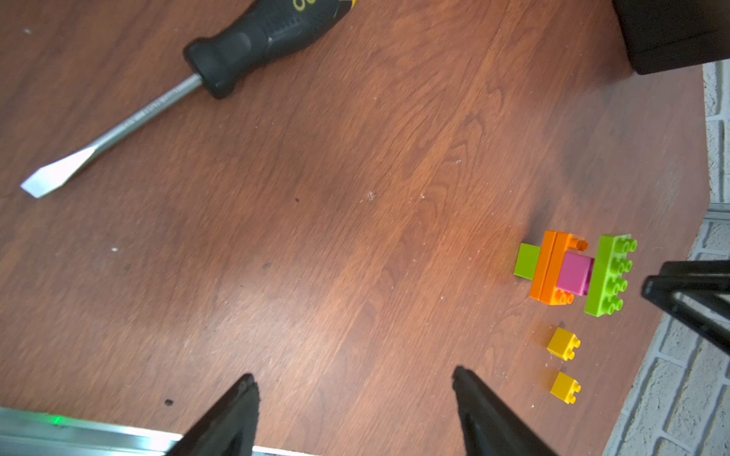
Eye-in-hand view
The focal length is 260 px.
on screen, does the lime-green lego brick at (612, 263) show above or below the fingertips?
above
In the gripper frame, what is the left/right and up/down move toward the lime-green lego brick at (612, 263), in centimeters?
right: 22.1 centimeters, then down: 3.4 centimeters
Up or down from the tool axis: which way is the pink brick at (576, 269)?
down
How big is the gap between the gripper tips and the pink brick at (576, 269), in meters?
roughly 0.243 meters
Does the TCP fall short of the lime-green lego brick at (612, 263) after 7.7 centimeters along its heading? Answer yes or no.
yes
